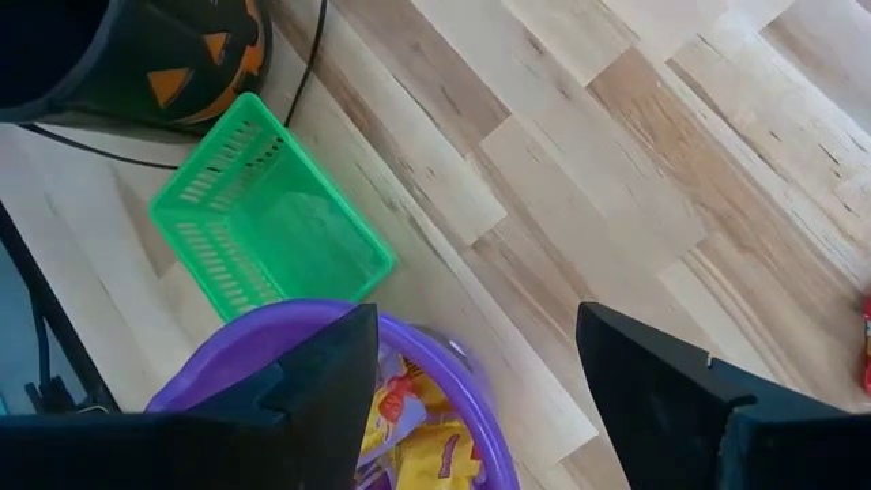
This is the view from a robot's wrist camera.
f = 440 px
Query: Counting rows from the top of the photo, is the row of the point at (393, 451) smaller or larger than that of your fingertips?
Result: larger
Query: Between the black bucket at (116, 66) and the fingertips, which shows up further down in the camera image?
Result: the fingertips
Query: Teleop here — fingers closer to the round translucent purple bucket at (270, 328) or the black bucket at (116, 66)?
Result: the round translucent purple bucket
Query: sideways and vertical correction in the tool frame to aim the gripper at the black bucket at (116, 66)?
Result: 18.0 cm left / 6.4 cm up
